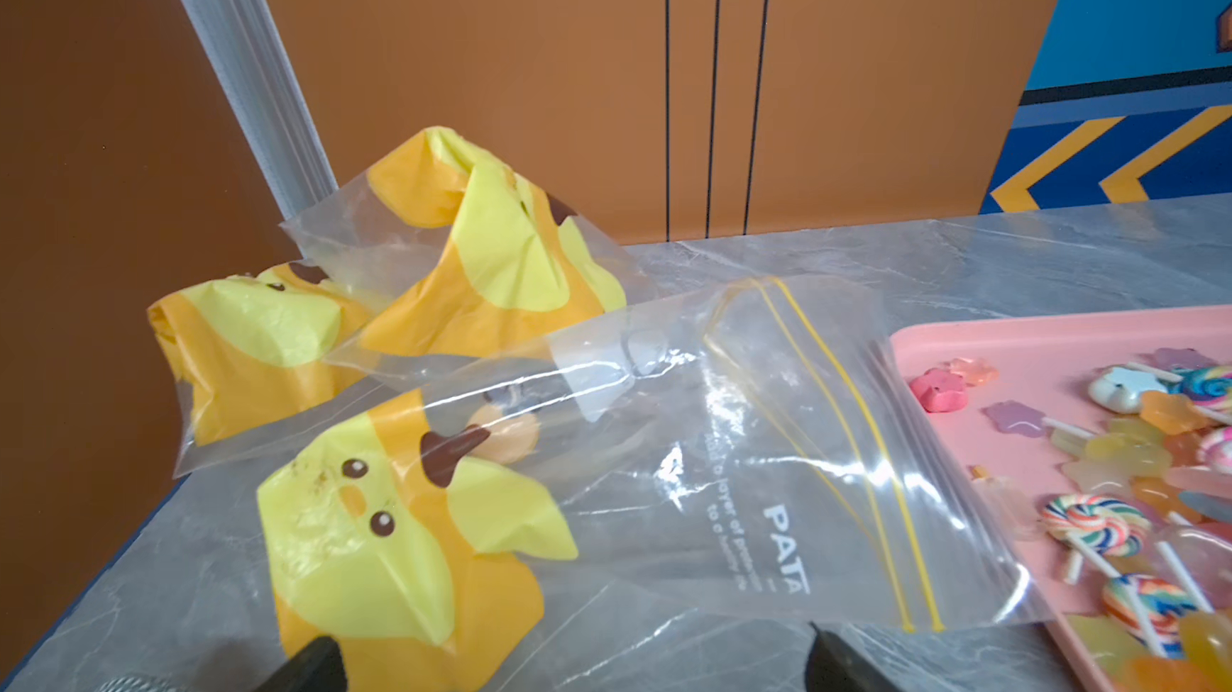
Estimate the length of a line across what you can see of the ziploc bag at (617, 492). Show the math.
Physical size ≈ 17.8 cm
Edge pixels: (267, 548), (937, 442)
Apparent size = √((937 - 267)² + (548 - 442)²) = 678 px
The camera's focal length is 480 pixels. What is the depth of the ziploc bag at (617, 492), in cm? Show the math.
Distance = focal length · physical size / apparent size = 480 · 17.8 / 678 = 12.6 cm
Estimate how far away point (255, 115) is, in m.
0.403
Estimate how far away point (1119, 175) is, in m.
0.405
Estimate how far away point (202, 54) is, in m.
0.367
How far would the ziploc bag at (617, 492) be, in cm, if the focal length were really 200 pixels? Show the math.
Distance = focal length · physical size / apparent size = 200 · 17.8 / 678 = 5.3 cm
